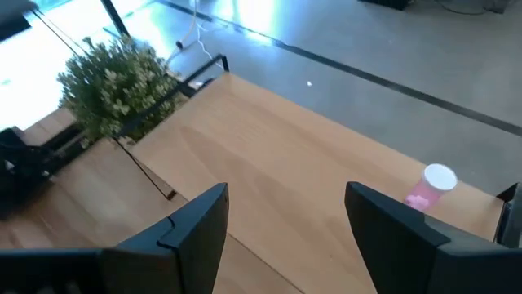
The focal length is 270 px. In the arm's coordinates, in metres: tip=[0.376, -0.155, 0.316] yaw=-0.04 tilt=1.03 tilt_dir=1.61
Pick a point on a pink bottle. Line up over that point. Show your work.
Pink bottle: at (437, 183)
Where the gripper would land: (300, 283)
Error right in the picture: about 0.125 m
Error up in the picture: about 0.064 m
Picture right, in the arm's axes = (cos(yaw), sin(yaw)) = (cos(-0.04), sin(-0.04)) = (0.999, -0.040)
Picture up, in the arm's axes = (-sin(yaw), cos(yaw)) = (0.040, 0.999)
Move = error right * picture right + error up * picture up = 0.125 * (0.999, -0.040) + 0.064 * (0.040, 0.999) = (0.127, 0.059) m
Goal = tip + move = (0.376, -0.155) + (0.127, 0.059) = (0.503, -0.096) m
Length of the move = sqrt(0.127^2 + 0.059^2) = 0.140 m
Lined up before moving (within 0.02 m)? 0.140 >= 0.02, so no
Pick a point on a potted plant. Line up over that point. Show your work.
Potted plant: at (117, 78)
Where the gripper would land: (300, 283)
Error right in the picture: about -0.250 m
Error up in the picture: about 0.264 m
Picture right, in the arm's axes = (cos(yaw), sin(yaw)) = (cos(-0.04), sin(-0.04)) = (0.999, -0.040)
Picture up, in the arm's axes = (-sin(yaw), cos(yaw)) = (0.040, 0.999)
Move = error right * picture right + error up * picture up = -0.250 * (0.999, -0.040) + 0.264 * (0.040, 0.999) = (-0.239, 0.274) m
Goal = tip + move = (0.376, -0.155) + (-0.239, 0.274) = (0.137, 0.119) m
Length of the move = sqrt((-0.239)^2 + 0.274^2) = 0.364 m
Lined up before moving (within 0.02 m)? 0.364 >= 0.02, so no
